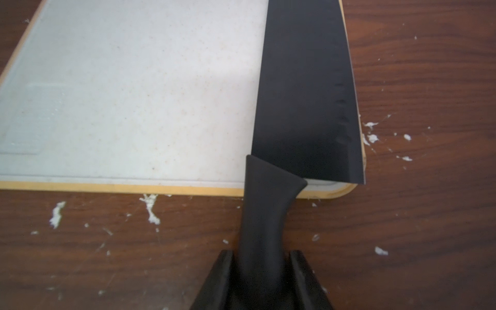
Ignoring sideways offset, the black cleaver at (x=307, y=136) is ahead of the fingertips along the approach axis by 4.5 centimetres.
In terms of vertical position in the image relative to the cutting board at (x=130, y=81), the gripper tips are further down.
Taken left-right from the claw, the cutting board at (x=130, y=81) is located 9.7 centimetres left.
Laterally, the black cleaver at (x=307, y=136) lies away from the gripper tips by 3.5 centimetres right.
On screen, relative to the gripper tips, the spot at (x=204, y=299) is lower.
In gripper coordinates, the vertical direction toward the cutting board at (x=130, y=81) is up.
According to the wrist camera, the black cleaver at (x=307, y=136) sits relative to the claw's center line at 4.7 centimetres up.
